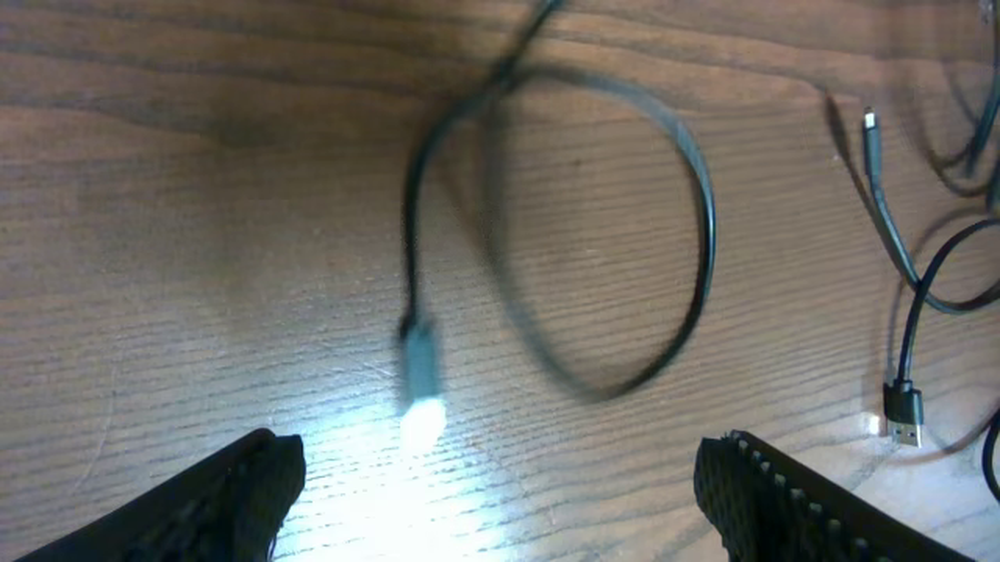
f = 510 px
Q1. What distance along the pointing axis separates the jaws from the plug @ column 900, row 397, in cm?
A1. 14.6 centimetres

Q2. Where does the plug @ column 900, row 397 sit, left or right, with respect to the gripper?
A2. right

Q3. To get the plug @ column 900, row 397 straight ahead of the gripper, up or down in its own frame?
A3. down

